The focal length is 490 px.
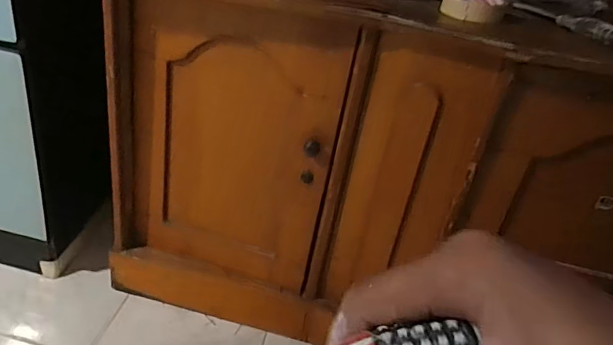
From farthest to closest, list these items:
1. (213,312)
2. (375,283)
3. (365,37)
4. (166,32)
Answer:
(213,312), (166,32), (365,37), (375,283)

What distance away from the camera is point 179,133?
0.877 meters

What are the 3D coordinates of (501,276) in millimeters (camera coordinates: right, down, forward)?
(63, 34, 169)

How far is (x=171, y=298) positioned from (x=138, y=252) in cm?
12.2

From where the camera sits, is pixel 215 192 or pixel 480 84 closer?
pixel 480 84

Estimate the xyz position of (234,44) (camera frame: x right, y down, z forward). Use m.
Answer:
(-0.116, -0.205, 0.783)

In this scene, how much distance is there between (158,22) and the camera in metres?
0.777

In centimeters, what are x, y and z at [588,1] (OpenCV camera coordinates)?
(46.8, -28.7, 87.1)

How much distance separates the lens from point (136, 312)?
0.999 m

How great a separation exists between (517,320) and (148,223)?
0.893m

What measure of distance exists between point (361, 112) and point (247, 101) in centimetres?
19.5

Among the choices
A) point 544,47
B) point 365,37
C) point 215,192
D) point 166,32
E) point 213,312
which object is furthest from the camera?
point 213,312

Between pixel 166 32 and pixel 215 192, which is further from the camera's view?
pixel 215 192

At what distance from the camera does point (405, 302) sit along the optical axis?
0.616ft

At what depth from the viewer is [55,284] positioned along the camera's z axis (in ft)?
3.278

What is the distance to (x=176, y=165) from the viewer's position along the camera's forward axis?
35.72 inches

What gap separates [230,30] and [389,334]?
2.170 ft

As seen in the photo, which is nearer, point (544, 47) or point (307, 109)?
point (544, 47)

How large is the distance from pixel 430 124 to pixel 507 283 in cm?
57.2

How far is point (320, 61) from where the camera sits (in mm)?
750

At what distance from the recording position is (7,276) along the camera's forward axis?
98.7 centimetres

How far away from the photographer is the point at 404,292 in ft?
0.618

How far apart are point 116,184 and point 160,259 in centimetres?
18.6
